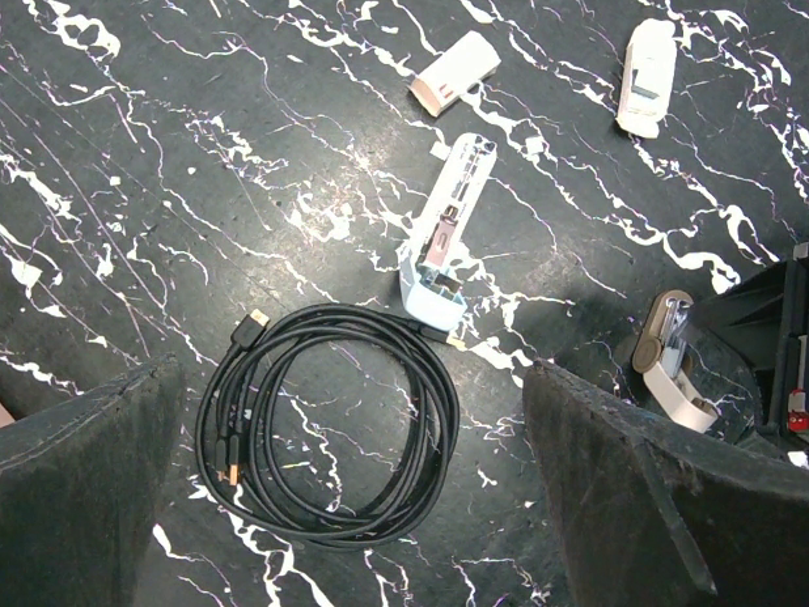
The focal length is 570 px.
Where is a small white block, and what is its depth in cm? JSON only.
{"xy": [454, 72], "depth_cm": 37.0}
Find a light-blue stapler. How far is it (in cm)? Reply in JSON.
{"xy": [445, 241], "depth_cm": 33.8}
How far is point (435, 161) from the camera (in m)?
0.388
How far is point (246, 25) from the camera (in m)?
0.377
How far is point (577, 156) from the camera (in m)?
0.399
